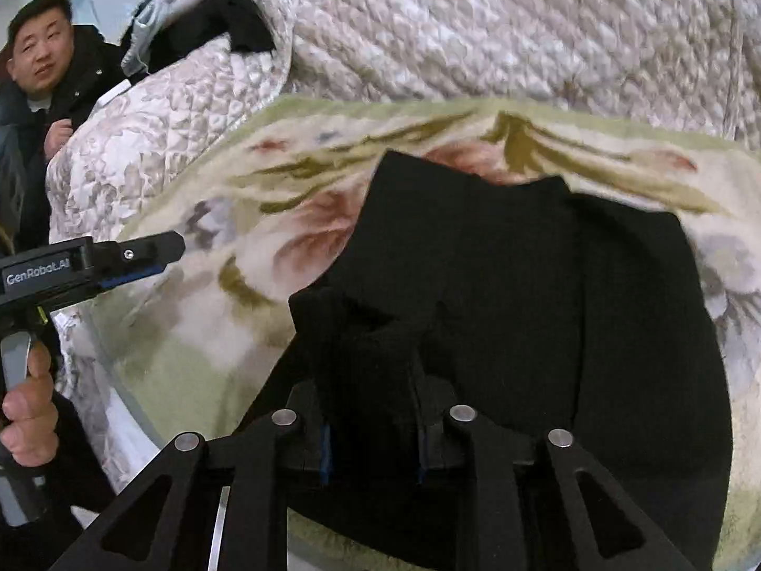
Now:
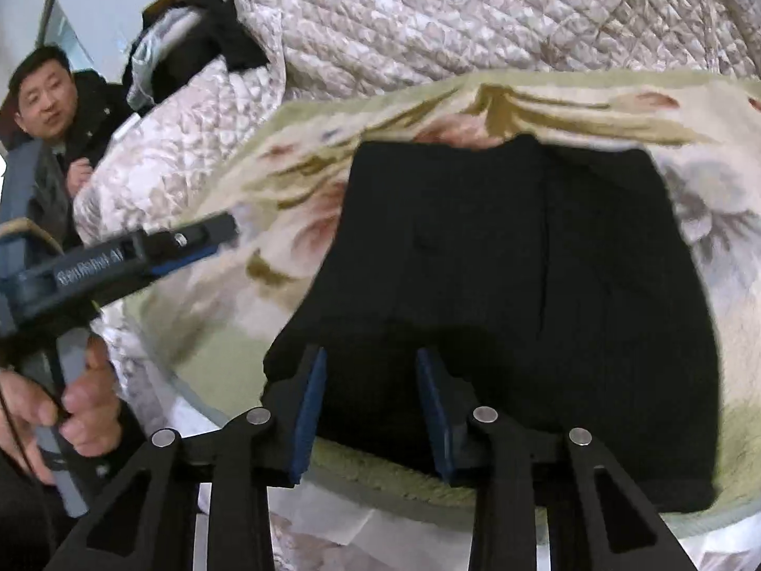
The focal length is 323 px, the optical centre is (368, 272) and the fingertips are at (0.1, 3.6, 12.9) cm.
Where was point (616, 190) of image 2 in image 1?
[648, 255]
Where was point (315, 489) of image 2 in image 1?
[294, 559]
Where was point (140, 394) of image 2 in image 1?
[88, 399]
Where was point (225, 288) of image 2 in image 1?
[192, 296]
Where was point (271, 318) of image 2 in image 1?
[241, 345]
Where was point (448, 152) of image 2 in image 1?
[475, 181]
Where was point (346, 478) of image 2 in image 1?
[328, 556]
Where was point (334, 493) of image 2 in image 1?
[314, 566]
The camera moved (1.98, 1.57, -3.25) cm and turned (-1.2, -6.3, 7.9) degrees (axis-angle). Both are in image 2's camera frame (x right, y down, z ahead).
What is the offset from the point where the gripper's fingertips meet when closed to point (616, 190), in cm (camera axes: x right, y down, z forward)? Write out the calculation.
Match in image 1: (648, 255)
Lens distortion: too large to triangulate
Depth: about 14.0 cm
Right of the camera: about 14.2 cm
Down from the camera: about -4.7 cm
From the fingertips = (right, down, depth) - fingertips = (14.2, -4.7, 14.0) - (0.1, 3.6, 12.9) = (14.1, -8.3, 1.1) cm
Between the fingers? no
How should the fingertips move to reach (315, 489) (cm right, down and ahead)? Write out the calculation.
Match in image 1: (294, 559)
Lens distortion: too large to triangulate
Depth: about 12.7 cm
Right of the camera: about -2.5 cm
Down from the camera: about 10.4 cm
From the fingertips = (right, down, depth) - fingertips = (-2.5, 10.4, 12.7) - (0.1, 3.6, 12.9) = (-2.6, 6.8, -0.2) cm
Between the fingers? no
